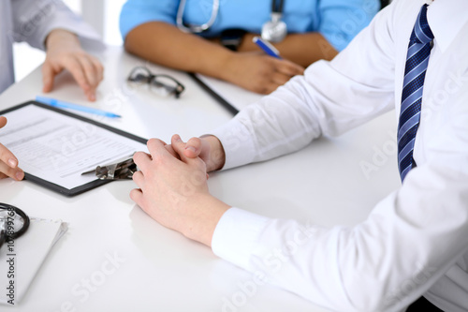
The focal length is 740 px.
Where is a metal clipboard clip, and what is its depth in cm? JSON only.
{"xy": [115, 170], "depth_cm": 118.4}
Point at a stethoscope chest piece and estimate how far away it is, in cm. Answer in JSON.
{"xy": [274, 28], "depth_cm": 172.7}
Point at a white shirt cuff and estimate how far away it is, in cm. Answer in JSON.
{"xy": [237, 236], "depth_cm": 104.5}
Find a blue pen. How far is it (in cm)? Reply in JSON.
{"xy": [75, 107], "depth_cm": 140.7}
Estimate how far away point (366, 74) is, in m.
1.336
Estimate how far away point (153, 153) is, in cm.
116.4
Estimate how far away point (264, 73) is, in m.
1.574
